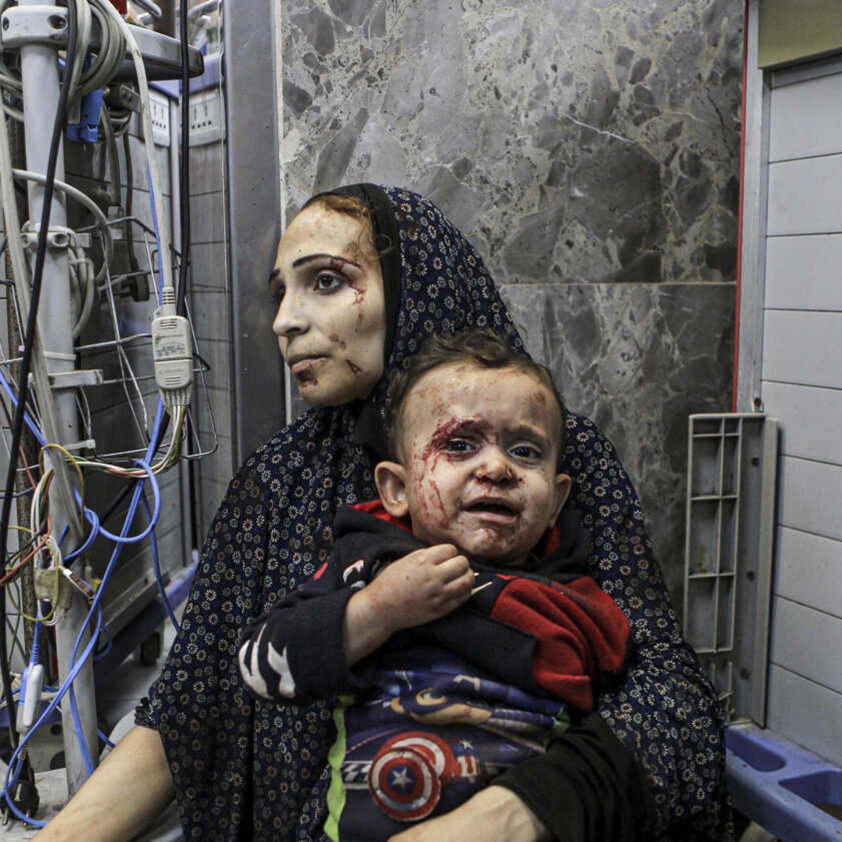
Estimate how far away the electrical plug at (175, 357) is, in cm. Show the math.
Edges: (171, 313), (174, 391)
Actual span: about 10.1 cm
Span in the image = sqrt((174 - 171)^2 + (391 - 313)^2) = 78 px
Focal length: about 1260 px
Distance = focal length * actual span / span in the image = 1260 * 10.1 / 78 = 163.2 cm
